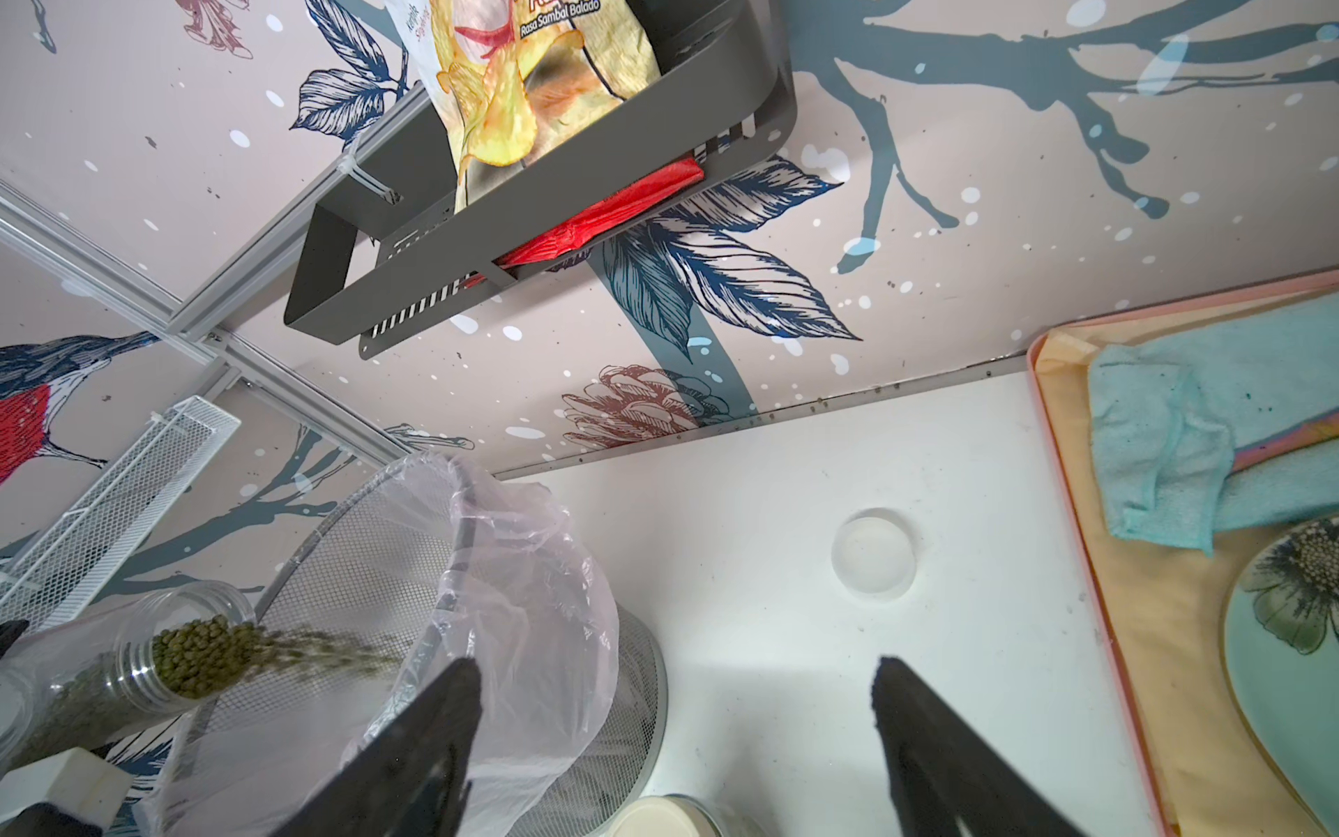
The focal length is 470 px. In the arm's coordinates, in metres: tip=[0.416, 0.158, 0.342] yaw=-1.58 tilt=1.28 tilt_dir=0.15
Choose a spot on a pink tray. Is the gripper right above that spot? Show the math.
Pink tray: at (1076, 449)
Spot straight below the gripper: below the image
Offset right in the image ~ 0.195 m
Offset up in the image ~ 0.216 m
Image right, in the arm's axes = (cos(yaw), sin(yaw)) = (cos(-1.58), sin(-1.58)) = (-0.009, -1.000)
Image up, in the arm's axes = (-sin(yaw), cos(yaw)) = (1.000, -0.009)
Move = offset right * image right + offset up * image up = 0.195 * (-0.009, -1.000) + 0.216 * (1.000, -0.009) = (0.214, -0.197) m
Target = tip + move = (0.416, 0.158) + (0.214, -0.197) = (0.630, -0.039) m
Length of the move = sqrt(0.214**2 + (-0.197)**2) = 0.291 m
Lined up (within 0.02 m)? 0.291 >= 0.02, so no
